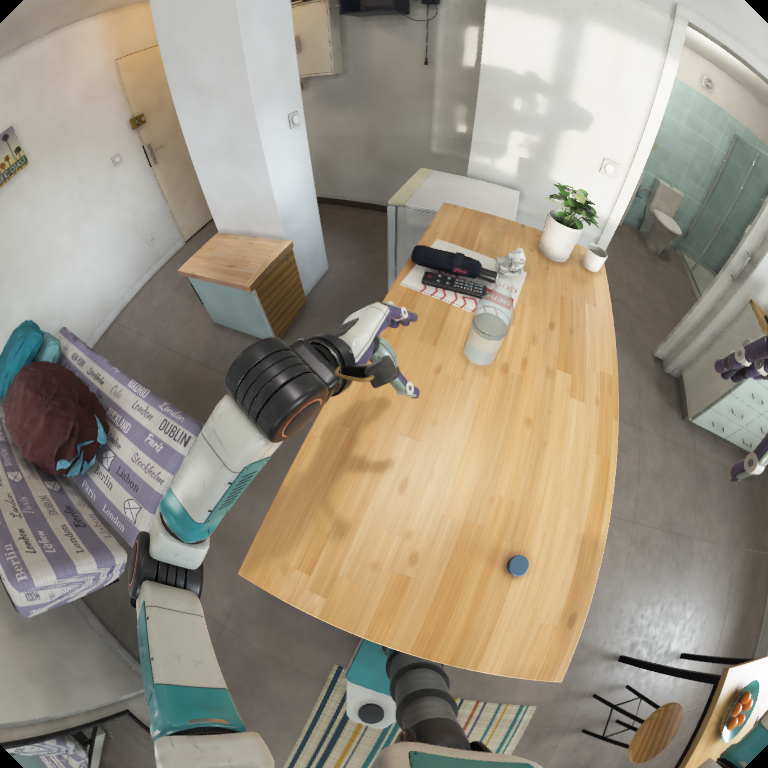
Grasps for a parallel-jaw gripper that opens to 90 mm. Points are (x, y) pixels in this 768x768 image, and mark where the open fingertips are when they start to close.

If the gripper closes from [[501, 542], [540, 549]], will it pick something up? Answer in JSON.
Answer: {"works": false, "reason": "misses"}

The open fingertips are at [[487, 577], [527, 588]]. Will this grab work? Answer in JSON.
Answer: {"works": false, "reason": "misses"}

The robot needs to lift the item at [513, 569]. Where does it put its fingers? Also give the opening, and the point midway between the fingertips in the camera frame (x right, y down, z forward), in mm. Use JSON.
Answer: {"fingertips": [[513, 581], [517, 549]], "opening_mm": 60, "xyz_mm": [233, 322, 466]}

